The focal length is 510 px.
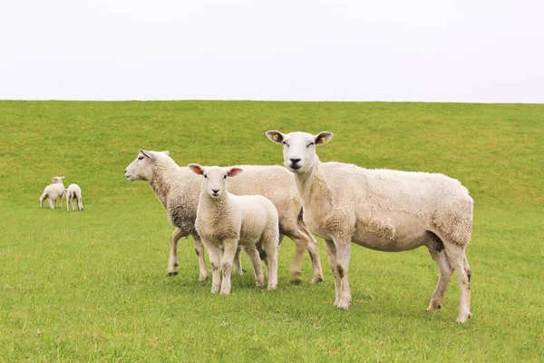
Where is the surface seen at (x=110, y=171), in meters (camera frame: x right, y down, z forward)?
(-10.82, -0.70, 34.12)

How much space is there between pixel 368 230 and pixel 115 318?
3.82 meters

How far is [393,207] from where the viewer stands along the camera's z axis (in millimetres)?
7793

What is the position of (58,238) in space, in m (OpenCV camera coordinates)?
(-6.52, 1.73, 15.59)

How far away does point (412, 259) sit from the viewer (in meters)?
14.5

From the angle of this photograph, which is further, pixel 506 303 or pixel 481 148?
pixel 481 148

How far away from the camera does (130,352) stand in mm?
4973

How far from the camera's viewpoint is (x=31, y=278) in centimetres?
922

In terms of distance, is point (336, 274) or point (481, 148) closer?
point (336, 274)

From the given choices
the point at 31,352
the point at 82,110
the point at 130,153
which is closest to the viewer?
the point at 31,352

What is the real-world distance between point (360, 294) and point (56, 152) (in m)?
32.8

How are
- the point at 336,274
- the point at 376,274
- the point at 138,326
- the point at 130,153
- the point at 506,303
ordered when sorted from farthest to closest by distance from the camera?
the point at 130,153
the point at 376,274
the point at 506,303
the point at 336,274
the point at 138,326

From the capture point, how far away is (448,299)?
365 inches

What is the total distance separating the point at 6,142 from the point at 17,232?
24.5 m

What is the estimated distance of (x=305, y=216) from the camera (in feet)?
26.0

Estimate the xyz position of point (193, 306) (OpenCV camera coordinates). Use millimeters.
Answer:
(-1105, 1757, 7195)

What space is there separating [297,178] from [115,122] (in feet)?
128

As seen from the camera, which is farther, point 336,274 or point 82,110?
point 82,110

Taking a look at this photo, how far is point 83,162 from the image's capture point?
1393 inches

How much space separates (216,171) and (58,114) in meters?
41.8

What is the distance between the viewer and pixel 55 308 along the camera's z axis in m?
6.99

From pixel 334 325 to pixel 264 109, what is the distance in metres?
43.1

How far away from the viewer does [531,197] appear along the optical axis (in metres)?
30.6
